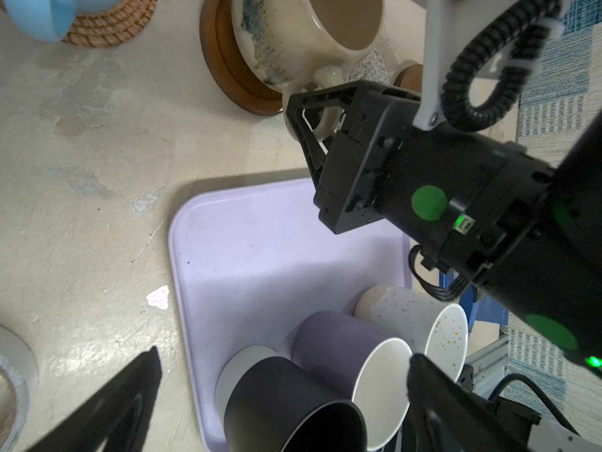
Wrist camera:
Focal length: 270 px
(1) Estimate the camera's range to point <52, 319>. Measure in inches.
Solution: 6.5
(2) Estimate the camera's range to point <289, 35>. Measure in inches.
Solution: 6.2
(3) Estimate the camera's range to point <495, 320>. Measure in inches.
Solution: 22.6
(4) Estimate the camera's range to point <77, 370>. Measure in inches.
Solution: 6.9
(5) Estimate the camera's range to point <444, 335>. Measure in inches.
Solution: 12.7
(6) Estimate the camera's range to point <558, 277>. Measure in inches.
Solution: 4.0
(7) Along the viewing direction, how far away is point <347, 356> (inches)?
Solution: 9.0
(8) If you stretched a string from point <77, 370> straight to point <52, 319>, how long would it be (inches)?
Solution: 1.5
